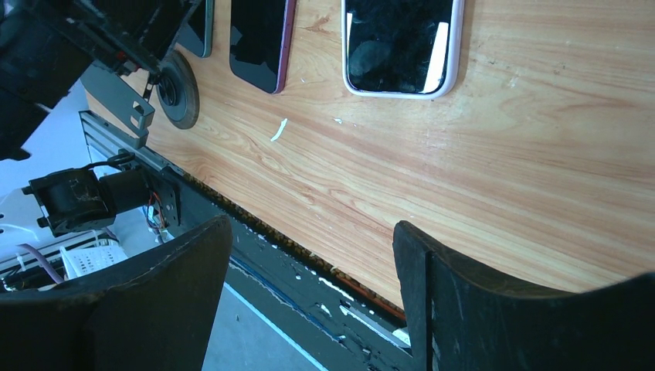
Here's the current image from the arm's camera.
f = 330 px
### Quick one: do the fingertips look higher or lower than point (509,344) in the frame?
The fingertips are higher in the frame.

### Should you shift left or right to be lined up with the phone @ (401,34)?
From what I can see, right.

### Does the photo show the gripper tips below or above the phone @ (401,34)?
In the photo, the gripper tips are below the phone @ (401,34).

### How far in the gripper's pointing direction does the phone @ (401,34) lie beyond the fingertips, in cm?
That'd be 11.1 centimeters.

